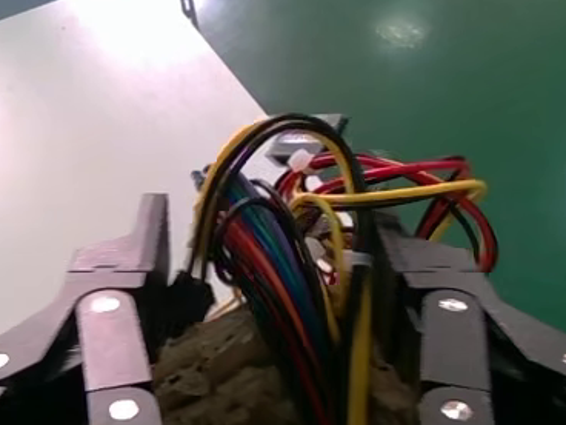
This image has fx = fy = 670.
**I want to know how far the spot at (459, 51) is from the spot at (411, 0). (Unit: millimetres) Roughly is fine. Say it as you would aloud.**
two hundred thirty-eight millimetres

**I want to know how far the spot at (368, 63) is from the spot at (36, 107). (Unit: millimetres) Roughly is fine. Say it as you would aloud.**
one thousand one hundred thirty-one millimetres

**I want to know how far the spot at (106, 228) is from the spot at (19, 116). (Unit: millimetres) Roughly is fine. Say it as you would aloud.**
one hundred eighty-five millimetres

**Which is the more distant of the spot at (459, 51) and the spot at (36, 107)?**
the spot at (459, 51)

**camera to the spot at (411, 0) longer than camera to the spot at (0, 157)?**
yes

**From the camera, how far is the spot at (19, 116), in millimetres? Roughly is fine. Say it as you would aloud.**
six hundred forty millimetres

